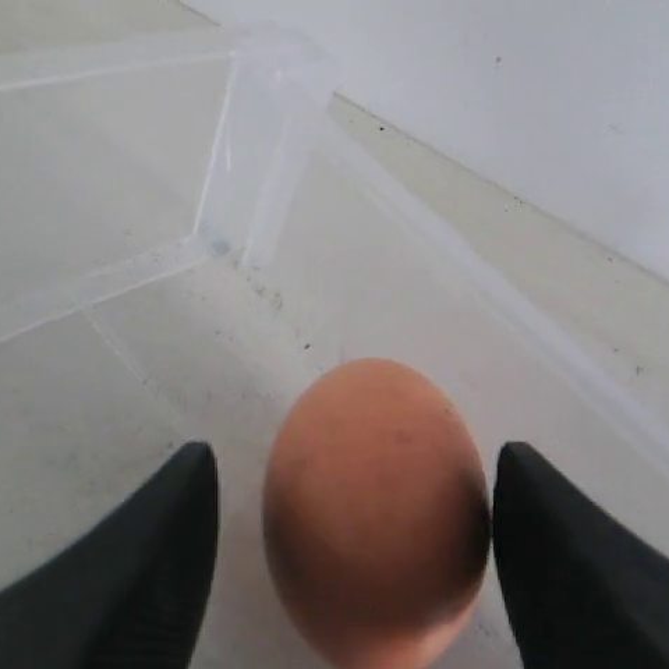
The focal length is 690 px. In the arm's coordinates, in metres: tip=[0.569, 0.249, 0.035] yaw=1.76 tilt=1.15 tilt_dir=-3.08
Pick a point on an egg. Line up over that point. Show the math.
Egg: pixel (377, 530)
Where the gripper would land: (364, 487)
Offset right in the picture ≈ 0.001 m
Offset up in the picture ≈ -0.009 m
Picture right, in the arm's axes = (cos(yaw), sin(yaw)) = (cos(1.76), sin(1.76)) = (-0.188, 0.982)
Picture up, in the arm's axes = (-sin(yaw), cos(yaw)) = (-0.982, -0.188)
Move = offset right * picture right + offset up * picture up = 0.001 * (-0.188, 0.982) + (-0.009) * (-0.982, -0.188) = (0.009, 0.003) m
Goal = tip + move = (0.569, 0.249) + (0.009, 0.003) = (0.578, 0.252) m
Length of the move = sqrt(0.009^2 + 0.003^2) = 0.009 m
Lined up to begin with (within 0.02 m)? 0.009 < 0.02, so yes
